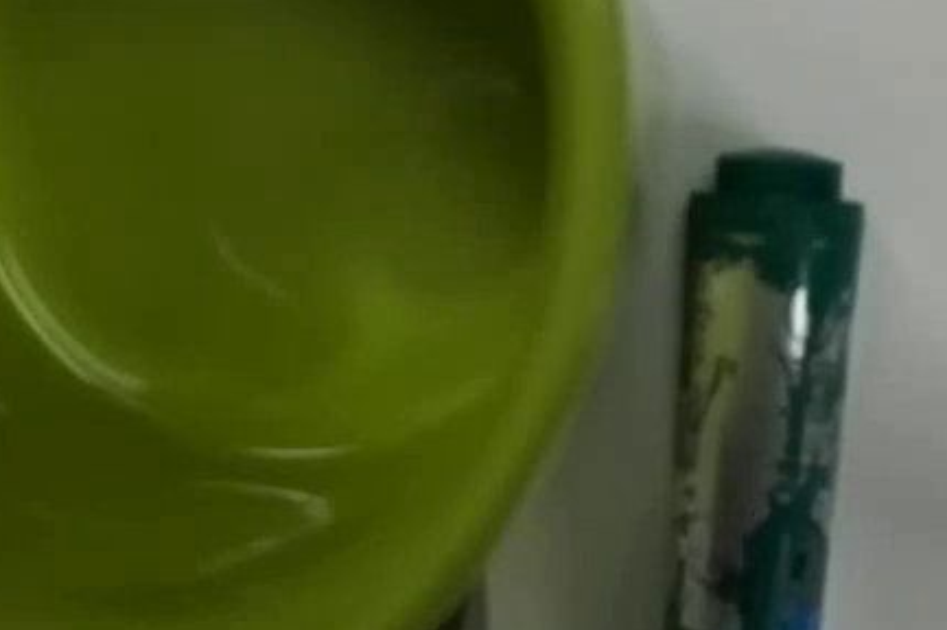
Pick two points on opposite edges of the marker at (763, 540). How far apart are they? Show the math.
Real size ≈ 1.7 cm
Endpoints: (675, 532), (827, 546)
Size in pixels = √((827 - 675)² + (546 - 532)²) = 153 px
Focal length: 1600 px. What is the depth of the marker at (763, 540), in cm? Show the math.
Depth = focal length · real size / size in pixels = 1600 · 1.7 / 153 = 17.8 cm
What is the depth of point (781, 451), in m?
0.175
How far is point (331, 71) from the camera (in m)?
0.181
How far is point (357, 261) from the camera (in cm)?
18.5
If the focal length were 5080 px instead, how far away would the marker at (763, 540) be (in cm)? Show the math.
Depth = focal length · real size / size in pixels = 5080 · 1.7 / 153 = 56.4 cm
